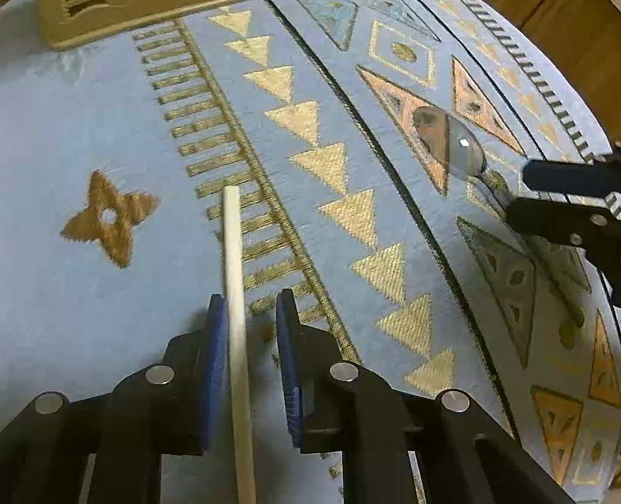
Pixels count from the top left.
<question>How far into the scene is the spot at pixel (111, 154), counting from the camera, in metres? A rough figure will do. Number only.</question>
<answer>0.14</answer>
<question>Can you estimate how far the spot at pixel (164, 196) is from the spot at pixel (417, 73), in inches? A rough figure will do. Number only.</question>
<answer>7</answer>
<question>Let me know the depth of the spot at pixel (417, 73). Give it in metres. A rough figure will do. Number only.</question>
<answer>0.20</answer>
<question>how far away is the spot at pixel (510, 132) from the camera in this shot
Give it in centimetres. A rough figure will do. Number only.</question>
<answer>21</answer>
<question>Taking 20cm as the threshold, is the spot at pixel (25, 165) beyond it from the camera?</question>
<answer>no</answer>
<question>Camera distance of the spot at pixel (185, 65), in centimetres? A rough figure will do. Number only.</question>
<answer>16</answer>
